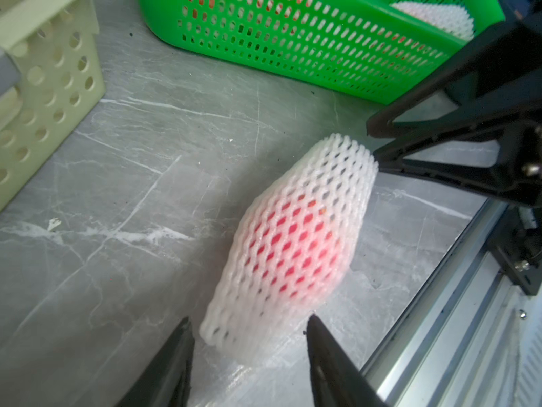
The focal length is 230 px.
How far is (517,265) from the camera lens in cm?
28.8

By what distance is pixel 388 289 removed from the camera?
0.710 ft

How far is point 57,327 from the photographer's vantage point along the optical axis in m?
0.12

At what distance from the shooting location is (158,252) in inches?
5.88

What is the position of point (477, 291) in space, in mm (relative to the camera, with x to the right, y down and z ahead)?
(216, 87, 261)

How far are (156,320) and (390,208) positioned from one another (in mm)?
233

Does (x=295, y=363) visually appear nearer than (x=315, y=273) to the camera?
No

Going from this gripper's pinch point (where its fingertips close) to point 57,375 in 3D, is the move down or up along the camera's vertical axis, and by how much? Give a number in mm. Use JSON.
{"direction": "down", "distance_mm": 37}

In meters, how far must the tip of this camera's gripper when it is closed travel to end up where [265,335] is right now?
0.03

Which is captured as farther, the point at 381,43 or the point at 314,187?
the point at 381,43

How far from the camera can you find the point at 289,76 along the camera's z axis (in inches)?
9.50

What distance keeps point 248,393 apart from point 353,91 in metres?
0.28

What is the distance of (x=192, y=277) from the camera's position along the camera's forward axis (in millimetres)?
153

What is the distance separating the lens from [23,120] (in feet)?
0.35

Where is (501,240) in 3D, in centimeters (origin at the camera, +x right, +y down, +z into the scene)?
(27.1, 4.1, 29.5)

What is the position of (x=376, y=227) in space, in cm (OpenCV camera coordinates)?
(10.2, 2.1, 23.3)

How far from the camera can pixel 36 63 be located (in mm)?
99

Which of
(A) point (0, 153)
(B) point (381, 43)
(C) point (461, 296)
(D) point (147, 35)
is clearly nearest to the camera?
(A) point (0, 153)

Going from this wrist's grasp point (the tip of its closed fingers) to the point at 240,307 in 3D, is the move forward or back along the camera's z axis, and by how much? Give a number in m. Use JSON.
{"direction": "forward", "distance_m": 0.022}

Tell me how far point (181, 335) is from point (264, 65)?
22.8 centimetres

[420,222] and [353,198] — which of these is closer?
[353,198]

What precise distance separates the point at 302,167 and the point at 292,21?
13.1cm

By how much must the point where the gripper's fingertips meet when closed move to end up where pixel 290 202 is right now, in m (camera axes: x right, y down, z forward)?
(0.018, -0.049, 0.032)

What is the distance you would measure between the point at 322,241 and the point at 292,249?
0.67 inches

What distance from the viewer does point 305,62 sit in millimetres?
227

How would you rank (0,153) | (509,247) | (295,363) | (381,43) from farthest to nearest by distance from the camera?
(509,247) → (381,43) → (295,363) → (0,153)
